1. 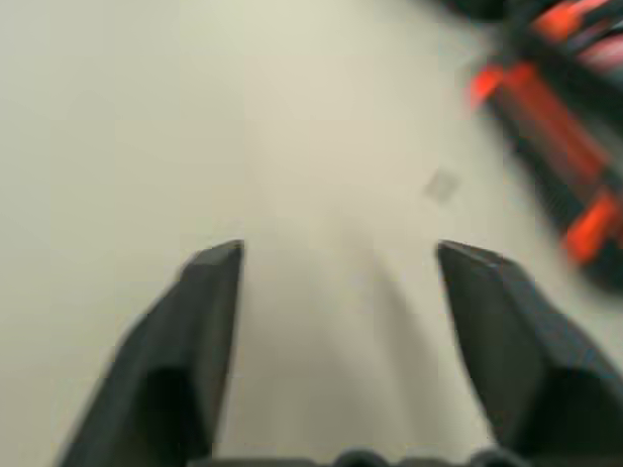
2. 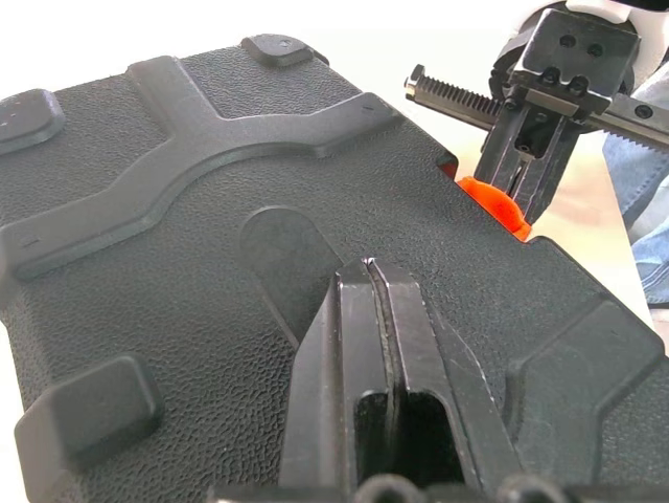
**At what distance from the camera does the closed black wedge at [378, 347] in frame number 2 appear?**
Close to 0.064 m.

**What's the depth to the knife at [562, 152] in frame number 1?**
About 0.168 m.

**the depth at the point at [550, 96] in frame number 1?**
0.187 m from the camera.

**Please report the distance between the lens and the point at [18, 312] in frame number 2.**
Depth: 0.105 m.

